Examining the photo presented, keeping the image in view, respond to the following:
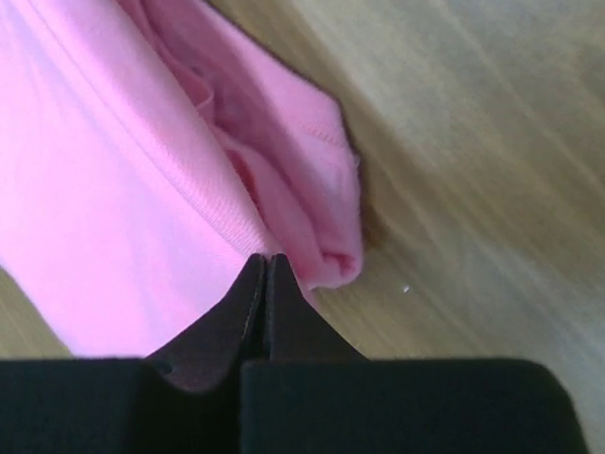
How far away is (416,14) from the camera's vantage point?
16.0 centimetres

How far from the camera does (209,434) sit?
51 millimetres

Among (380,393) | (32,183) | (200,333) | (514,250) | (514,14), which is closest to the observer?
(380,393)

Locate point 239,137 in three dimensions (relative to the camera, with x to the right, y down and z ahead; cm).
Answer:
(-2.3, -3.3, 19.7)

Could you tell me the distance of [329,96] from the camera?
184mm

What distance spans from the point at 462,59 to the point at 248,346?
113 millimetres

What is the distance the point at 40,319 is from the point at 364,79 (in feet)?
0.948

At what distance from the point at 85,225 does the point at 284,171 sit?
0.385 feet

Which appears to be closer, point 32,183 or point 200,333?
point 200,333

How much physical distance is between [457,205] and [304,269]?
5.3cm

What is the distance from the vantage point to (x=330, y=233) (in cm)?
18.3

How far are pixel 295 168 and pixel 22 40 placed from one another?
156 mm

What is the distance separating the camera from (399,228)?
0.610ft

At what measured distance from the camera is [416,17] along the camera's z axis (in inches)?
6.32

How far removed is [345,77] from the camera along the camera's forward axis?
18.0 centimetres

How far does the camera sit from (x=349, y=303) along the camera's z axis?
20.8 centimetres

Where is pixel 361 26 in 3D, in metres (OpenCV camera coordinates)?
(0.019, -0.065, 0.171)

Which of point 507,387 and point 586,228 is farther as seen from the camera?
point 586,228

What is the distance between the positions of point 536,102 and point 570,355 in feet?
0.253

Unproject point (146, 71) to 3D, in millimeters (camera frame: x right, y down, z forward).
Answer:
(-48, -48, 162)

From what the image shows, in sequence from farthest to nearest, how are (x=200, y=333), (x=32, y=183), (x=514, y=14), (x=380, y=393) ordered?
(x=32, y=183)
(x=514, y=14)
(x=200, y=333)
(x=380, y=393)

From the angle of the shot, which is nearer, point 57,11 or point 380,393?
point 380,393

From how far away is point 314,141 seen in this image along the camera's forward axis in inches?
7.34
